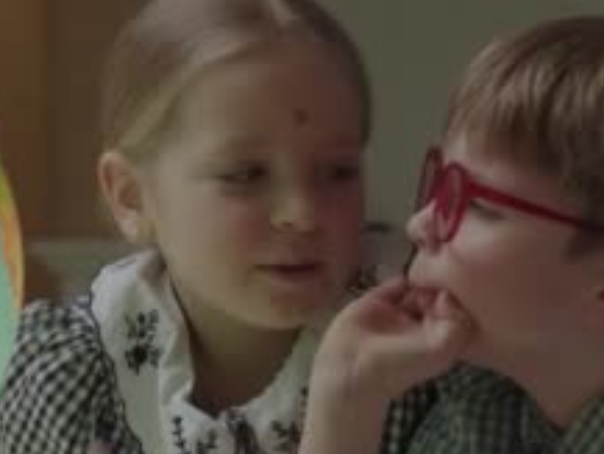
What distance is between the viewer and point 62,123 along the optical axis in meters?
4.26

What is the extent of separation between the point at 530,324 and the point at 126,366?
0.37m

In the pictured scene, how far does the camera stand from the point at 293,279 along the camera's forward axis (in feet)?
4.61

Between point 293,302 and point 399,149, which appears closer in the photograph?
point 293,302

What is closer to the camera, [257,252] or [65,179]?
[257,252]

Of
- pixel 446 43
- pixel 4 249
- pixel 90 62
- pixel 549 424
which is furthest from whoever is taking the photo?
pixel 90 62

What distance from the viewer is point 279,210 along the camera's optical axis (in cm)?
139

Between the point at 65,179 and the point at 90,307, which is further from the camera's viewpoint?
the point at 65,179

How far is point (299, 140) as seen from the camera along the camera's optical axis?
1.40m

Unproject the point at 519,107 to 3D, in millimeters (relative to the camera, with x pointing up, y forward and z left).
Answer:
(75, 1252, -136)

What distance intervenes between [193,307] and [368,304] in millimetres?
251

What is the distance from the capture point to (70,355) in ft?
4.94

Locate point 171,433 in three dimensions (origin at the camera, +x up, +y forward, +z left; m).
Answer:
(-0.15, 1.46, 0.10)

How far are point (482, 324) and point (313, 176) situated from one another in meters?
0.21

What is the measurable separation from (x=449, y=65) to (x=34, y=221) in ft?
3.66

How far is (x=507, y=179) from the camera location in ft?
4.09

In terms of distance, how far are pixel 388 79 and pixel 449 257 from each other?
2366mm

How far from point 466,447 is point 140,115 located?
35cm

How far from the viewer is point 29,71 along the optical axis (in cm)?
422

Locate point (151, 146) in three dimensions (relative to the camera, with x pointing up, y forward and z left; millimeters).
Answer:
(60, 1478, 111)

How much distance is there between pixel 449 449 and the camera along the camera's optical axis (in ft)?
4.54

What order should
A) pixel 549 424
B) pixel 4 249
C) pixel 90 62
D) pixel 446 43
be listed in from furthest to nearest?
pixel 90 62, pixel 446 43, pixel 549 424, pixel 4 249

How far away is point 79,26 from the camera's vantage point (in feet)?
13.8
